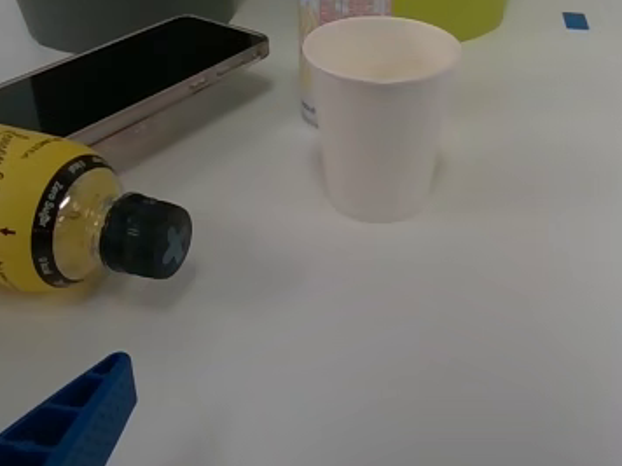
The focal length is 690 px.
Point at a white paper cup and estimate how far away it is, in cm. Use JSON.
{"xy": [378, 112], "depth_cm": 29.4}
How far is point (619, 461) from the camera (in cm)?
23.3
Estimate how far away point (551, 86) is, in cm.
47.1
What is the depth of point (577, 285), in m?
0.305
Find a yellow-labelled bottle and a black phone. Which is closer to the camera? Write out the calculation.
Yellow-labelled bottle: at (41, 226), depth ≈ 24.6 cm
Black phone: at (123, 77), depth ≈ 36.3 cm
Depths: 24.6 < 36.3
Closer to the camera: yellow-labelled bottle
